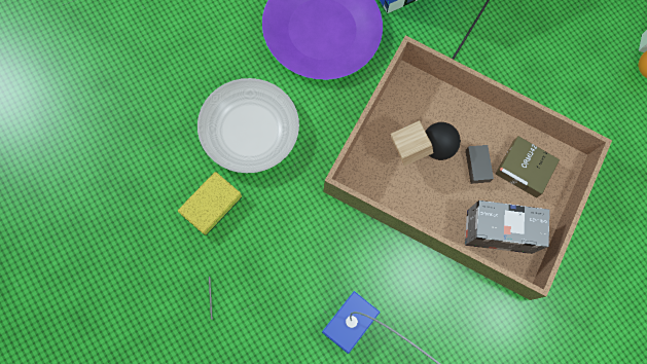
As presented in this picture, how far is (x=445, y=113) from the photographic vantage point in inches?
44.18

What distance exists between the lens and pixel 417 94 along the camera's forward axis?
44.50 inches

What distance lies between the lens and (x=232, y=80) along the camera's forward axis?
1094mm

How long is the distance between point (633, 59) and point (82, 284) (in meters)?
1.073

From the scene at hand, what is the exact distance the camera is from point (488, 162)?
1076 mm

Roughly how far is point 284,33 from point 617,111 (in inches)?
25.18

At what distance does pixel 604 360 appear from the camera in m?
1.018

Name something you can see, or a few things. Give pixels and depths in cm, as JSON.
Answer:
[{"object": "box", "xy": [507, 227], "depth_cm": 99.0}, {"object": "sponge", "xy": [210, 204], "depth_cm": 104.0}]

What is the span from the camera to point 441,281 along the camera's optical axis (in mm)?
1045

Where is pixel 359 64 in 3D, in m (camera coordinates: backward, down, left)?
(-1.124, -0.213, -0.066)

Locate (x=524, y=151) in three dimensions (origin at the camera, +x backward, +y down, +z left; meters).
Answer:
(-1.076, -0.054, -0.354)

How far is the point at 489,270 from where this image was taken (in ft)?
3.287

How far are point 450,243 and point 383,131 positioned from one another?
0.805 ft

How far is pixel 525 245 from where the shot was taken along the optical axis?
99.5cm

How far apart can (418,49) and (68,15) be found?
0.632 meters
